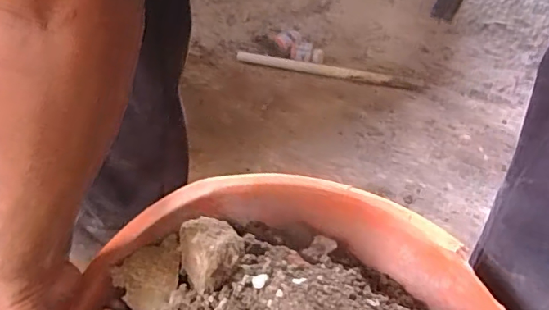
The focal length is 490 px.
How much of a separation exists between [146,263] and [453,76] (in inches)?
38.68

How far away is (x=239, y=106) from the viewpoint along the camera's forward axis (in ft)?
3.631

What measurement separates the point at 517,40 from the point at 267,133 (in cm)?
62.1

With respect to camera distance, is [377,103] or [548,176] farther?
[377,103]

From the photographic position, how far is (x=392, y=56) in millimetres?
1383

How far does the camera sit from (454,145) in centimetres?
102.4

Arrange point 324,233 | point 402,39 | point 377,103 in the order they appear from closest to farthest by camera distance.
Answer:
point 324,233 → point 377,103 → point 402,39

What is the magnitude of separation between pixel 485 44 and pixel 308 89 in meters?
0.437

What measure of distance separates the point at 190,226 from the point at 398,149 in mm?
651

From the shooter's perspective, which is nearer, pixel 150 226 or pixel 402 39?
pixel 150 226

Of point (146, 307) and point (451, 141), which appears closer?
point (146, 307)

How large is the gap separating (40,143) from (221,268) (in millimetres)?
199

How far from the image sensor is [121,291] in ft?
1.575

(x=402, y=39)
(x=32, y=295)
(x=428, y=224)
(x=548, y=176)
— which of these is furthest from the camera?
(x=402, y=39)

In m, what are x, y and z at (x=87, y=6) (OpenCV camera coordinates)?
(-0.110, -0.087, 0.281)

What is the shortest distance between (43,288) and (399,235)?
0.349 metres

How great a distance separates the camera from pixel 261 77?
4.066ft

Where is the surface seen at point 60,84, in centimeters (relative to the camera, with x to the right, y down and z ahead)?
(-13.6, -4.5, 30.6)

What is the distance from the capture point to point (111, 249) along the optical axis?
0.488 m

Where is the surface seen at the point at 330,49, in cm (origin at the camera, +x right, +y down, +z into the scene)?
(16.6, -31.5, 146.9)

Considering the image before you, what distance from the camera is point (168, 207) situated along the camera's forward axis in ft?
1.698

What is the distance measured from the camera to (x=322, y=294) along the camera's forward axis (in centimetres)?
44.3

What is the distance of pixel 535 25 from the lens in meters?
1.102
